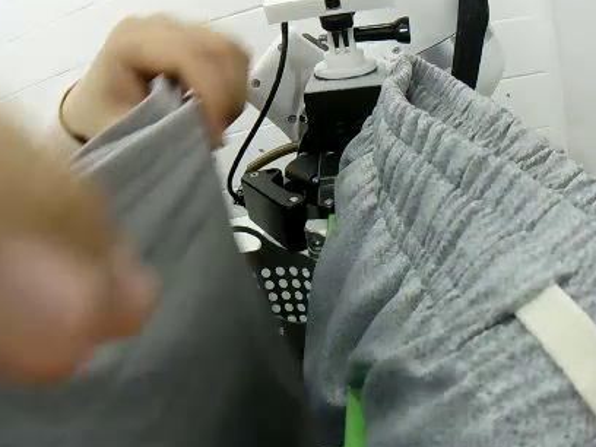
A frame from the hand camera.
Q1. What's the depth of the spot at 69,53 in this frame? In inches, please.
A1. 63.6 inches

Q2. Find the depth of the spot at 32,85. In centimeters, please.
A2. 167.2 centimeters

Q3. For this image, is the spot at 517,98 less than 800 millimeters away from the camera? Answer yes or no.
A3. no

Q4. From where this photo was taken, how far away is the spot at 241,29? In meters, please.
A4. 1.546 meters

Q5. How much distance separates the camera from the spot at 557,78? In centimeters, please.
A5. 150.2 centimeters

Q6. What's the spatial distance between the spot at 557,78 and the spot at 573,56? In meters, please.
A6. 0.092 meters

